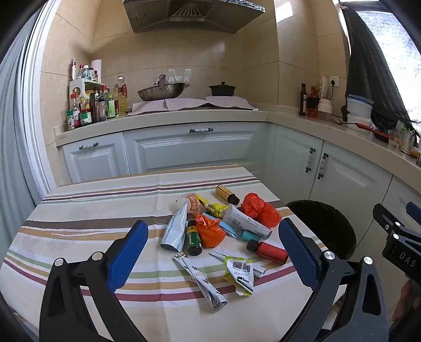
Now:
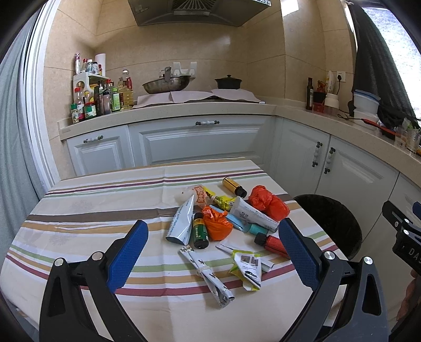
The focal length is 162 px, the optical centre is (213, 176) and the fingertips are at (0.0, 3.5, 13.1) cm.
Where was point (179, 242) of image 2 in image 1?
[173, 249]
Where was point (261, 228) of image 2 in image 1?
[253, 234]
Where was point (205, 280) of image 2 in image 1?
[199, 286]
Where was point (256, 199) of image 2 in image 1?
[248, 206]
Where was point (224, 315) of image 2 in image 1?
[217, 319]
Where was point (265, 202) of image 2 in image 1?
[257, 210]
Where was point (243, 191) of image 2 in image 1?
[236, 198]
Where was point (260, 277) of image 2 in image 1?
[252, 282]
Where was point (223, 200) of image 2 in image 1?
[216, 208]
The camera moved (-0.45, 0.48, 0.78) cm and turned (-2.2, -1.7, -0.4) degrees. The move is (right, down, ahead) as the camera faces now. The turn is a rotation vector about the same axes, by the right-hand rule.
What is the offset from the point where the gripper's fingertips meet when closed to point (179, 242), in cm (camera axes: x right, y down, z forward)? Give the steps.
In image 1: (173, 249)
Lens distortion: small
Without the rotation = (173, 249) rotated by (2.2, 1.7, 0.4) degrees = (178, 241)
Disparity in x = 178 - 179 = -1 px, too small to triangulate
Depth ~ 24.1 cm
Right of the camera ~ -5.4 cm
Down from the camera ~ 10.6 cm
Offset = (right, down, depth) - fingertips = (-5.4, 10.6, 24.1) - (0.0, 3.5, 13.1) = (-5.4, 7.1, 11.0) cm
Between the fingers? no
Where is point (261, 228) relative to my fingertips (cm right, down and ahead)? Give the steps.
In image 1: (253, 234)
Lens distortion: small
Without the rotation = (253, 234) rotated by (2.2, 1.7, 0.4) degrees = (257, 228)
Disparity in x = 257 - 261 = -4 px, too small to triangulate
Depth ~ 25.8 cm
Right of the camera ~ 8.3 cm
Down from the camera ~ 8.8 cm
Offset = (right, down, depth) - fingertips = (8.3, 8.8, 25.8) - (0.0, 3.5, 13.1) = (8.3, 5.3, 12.7) cm
Between the fingers? no
